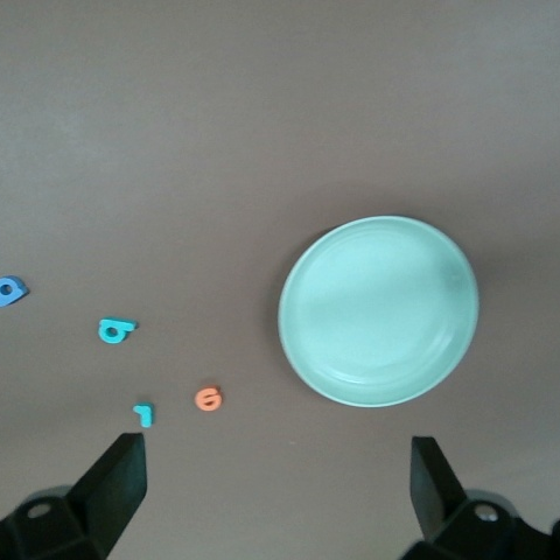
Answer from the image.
Input: hmm, the pale green plate located at (x=379, y=310)... left of my hand or right?
Output: right
Input: What is the depth gap between the gripper fingertips and the pale green plate located at (x=379, y=310), along the approach direction only? [cm]
Output: roughly 30.3cm
